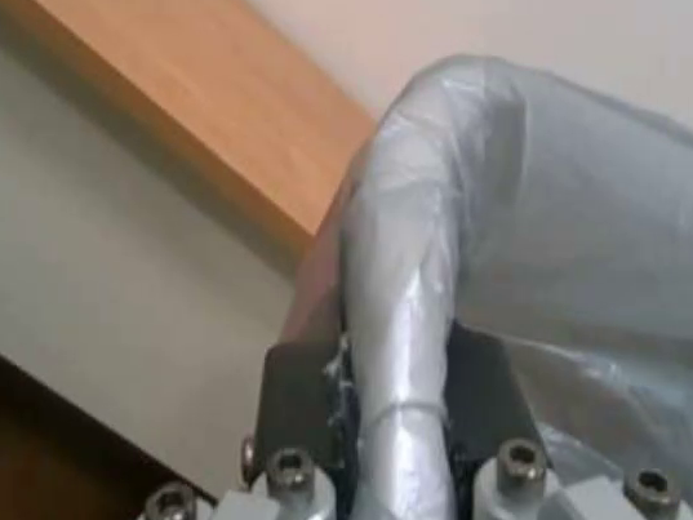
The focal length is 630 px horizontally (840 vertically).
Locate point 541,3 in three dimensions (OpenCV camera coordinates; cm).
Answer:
(20.1, -19.9, 65.7)

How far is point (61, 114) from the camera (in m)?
0.334

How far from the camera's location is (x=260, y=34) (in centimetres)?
56.8

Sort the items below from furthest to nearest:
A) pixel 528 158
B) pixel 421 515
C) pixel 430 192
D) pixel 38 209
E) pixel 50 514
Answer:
1. pixel 50 514
2. pixel 38 209
3. pixel 528 158
4. pixel 430 192
5. pixel 421 515

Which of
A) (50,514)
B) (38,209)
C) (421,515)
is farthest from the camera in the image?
(50,514)

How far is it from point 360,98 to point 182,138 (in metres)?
0.375

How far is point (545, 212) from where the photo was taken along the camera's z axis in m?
0.176

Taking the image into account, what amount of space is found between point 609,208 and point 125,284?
283 millimetres

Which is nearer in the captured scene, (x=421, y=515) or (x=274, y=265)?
(x=421, y=515)

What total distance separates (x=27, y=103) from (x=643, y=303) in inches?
11.96

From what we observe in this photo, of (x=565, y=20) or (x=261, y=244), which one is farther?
(x=565, y=20)

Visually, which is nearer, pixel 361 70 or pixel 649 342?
pixel 649 342

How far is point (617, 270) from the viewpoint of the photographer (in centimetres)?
18.5

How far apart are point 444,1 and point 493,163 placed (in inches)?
20.49

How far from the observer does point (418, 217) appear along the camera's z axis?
0.127m

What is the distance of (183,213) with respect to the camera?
35.8cm

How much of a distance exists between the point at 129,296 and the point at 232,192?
8.7 centimetres

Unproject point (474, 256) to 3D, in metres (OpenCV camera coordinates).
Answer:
(0.036, -0.001, 0.179)

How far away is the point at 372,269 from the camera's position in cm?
12.2

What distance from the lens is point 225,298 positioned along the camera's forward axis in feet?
1.241

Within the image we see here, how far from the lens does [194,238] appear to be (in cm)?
36.4

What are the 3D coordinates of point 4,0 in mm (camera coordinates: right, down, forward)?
(-166, -95, 300)
